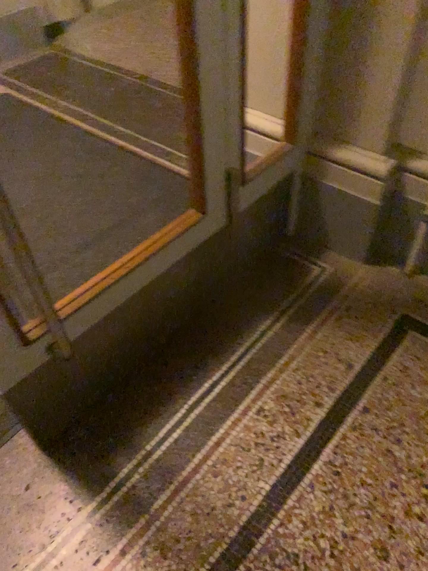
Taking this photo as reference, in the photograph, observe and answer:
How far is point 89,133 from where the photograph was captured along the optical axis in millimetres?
2631

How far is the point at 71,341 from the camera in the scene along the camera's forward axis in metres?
1.22

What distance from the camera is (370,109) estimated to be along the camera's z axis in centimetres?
152

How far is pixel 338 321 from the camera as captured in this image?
1.66m

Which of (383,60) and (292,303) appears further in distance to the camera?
(292,303)

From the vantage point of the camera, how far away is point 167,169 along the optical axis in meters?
2.34

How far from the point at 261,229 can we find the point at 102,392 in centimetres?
78

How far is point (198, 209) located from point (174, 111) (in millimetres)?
1382

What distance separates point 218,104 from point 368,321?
0.91 meters

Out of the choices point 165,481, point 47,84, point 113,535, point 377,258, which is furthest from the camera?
point 47,84

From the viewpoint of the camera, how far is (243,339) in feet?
5.33

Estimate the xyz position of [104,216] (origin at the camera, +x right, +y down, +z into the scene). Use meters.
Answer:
(-0.48, -0.28, 2.11)

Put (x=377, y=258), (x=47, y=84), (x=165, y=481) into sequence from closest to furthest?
(x=165, y=481)
(x=377, y=258)
(x=47, y=84)

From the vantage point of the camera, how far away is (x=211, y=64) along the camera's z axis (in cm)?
114

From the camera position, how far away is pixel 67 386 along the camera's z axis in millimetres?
1312

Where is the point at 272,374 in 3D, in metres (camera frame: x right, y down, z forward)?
(0.19, 0.31, 1.53)

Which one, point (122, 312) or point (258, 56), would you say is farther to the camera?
point (258, 56)

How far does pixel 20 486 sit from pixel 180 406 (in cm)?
49

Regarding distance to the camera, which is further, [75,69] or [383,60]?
[75,69]

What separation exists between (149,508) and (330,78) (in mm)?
1417

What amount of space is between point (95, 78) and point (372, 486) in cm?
291

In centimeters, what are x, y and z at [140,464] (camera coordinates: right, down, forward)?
(-21, 52, 134)

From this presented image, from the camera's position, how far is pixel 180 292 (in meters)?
1.52
